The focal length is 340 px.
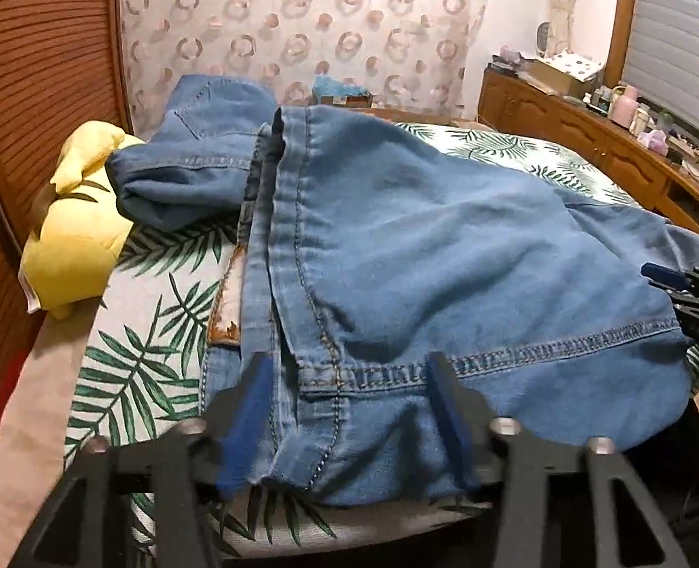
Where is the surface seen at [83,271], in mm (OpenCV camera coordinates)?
(-354, -15, 358)

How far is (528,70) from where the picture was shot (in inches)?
59.82

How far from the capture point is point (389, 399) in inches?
5.04

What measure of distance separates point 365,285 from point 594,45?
2.263m

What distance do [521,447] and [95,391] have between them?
0.613 feet

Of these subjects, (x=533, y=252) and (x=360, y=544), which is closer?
(x=360, y=544)

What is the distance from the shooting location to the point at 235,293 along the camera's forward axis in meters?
0.156

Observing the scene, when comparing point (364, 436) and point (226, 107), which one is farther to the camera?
point (226, 107)

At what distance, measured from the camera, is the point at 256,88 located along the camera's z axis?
353 millimetres

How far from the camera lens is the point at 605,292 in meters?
0.185

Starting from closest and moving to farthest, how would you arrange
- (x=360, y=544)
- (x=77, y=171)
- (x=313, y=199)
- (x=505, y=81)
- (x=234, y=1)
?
(x=360, y=544) → (x=313, y=199) → (x=77, y=171) → (x=234, y=1) → (x=505, y=81)

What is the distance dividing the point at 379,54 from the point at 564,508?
7.076 feet

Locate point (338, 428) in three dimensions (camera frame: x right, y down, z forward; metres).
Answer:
(-0.004, 0.053, 0.118)

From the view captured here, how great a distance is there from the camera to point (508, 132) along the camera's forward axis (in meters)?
1.785

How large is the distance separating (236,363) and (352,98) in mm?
1872

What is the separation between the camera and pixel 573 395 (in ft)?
0.465

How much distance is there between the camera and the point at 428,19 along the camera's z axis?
5.097 ft
